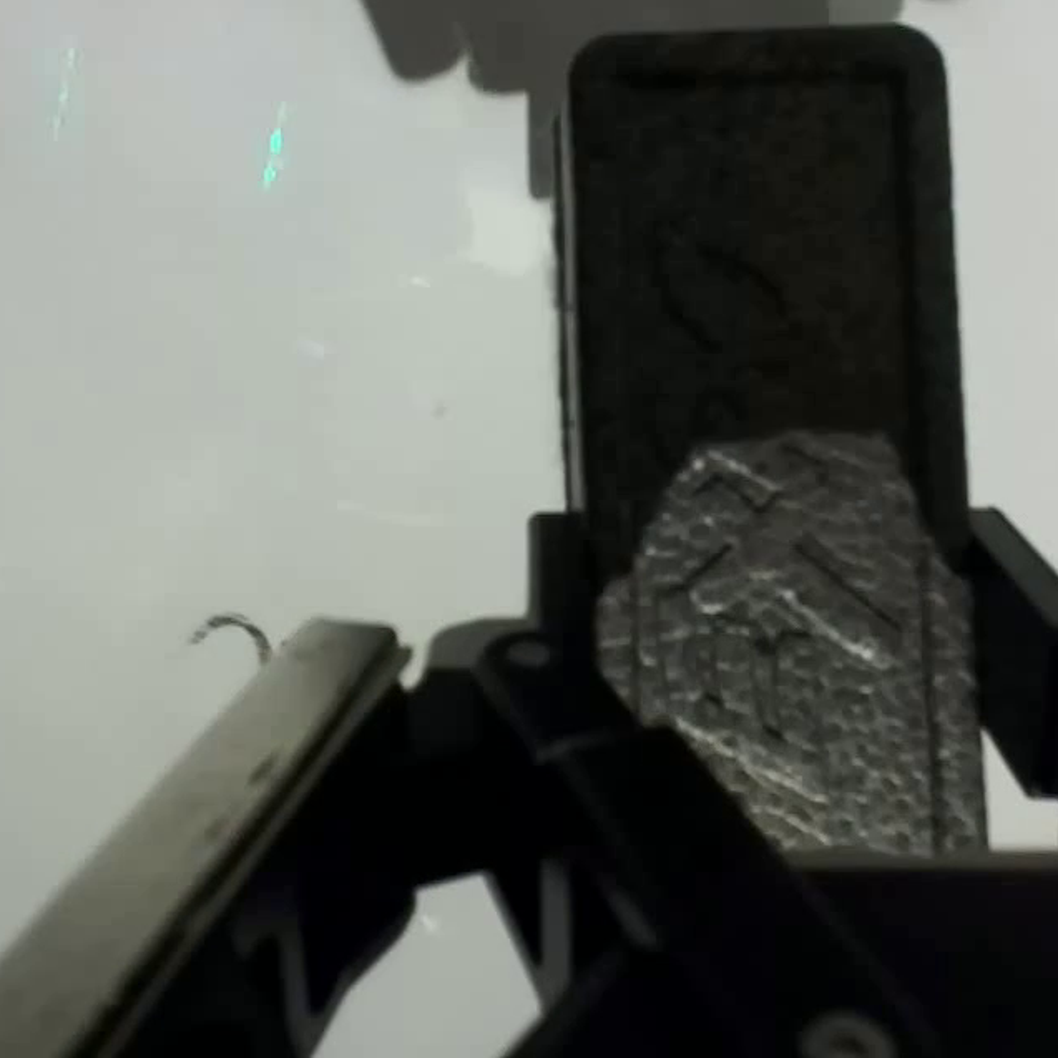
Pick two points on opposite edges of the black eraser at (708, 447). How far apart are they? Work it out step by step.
Real span ~ 4.9 cm
Edges: (566, 454), (963, 435)
Span in the image = sqrt((963 - 566)**2 + (454 - 435)**2) = 397 px
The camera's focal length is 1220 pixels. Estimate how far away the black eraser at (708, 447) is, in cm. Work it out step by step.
Distance from the camera = focal length * real span / span in the image = 1220 * 4.9 / 397 = 15.1 cm
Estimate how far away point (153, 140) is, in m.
0.233
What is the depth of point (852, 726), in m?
0.144
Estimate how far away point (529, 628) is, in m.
0.127
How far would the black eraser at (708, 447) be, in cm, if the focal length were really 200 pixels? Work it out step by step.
Distance from the camera = focal length * real span / span in the image = 200 * 4.9 / 397 = 2.5 cm
